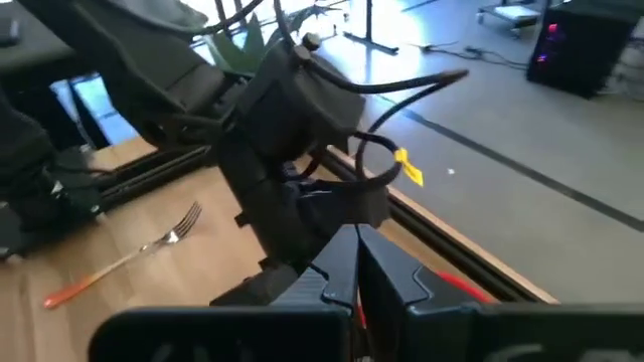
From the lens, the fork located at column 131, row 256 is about 42.5 cm away.
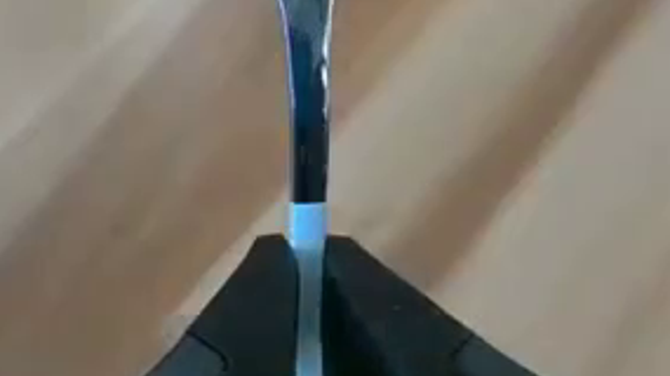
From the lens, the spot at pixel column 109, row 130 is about 13.2 cm away.
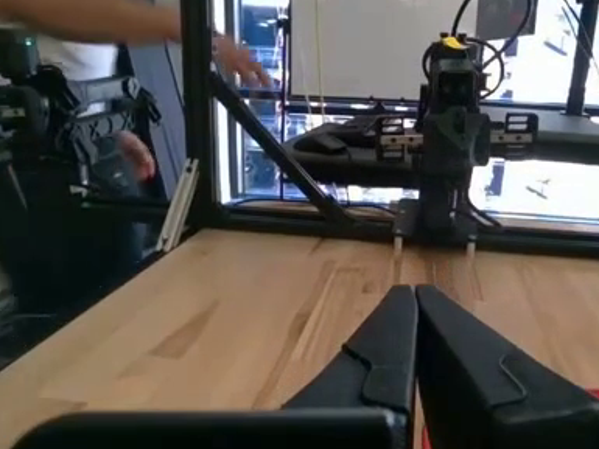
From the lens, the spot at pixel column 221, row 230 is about 80.9 cm away.
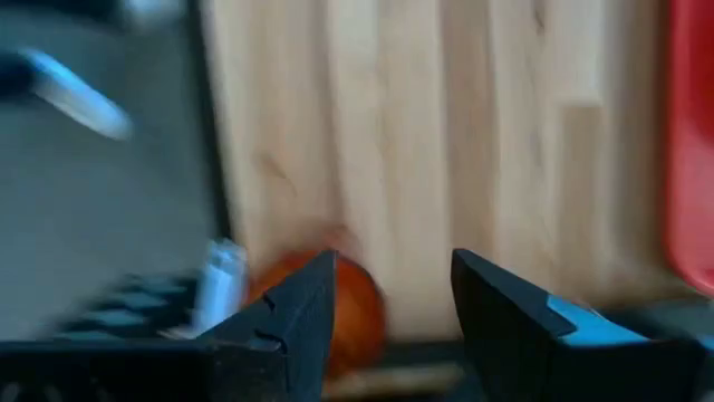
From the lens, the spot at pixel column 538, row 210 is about 31.6 cm away.
